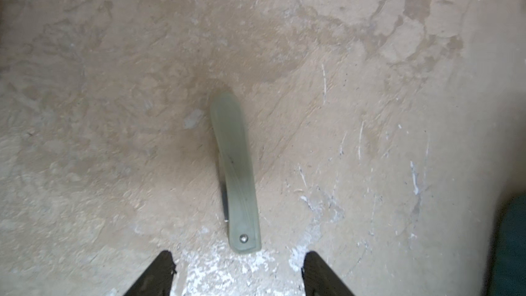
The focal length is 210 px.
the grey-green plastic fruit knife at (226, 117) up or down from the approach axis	up
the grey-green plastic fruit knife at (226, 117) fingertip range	83mm
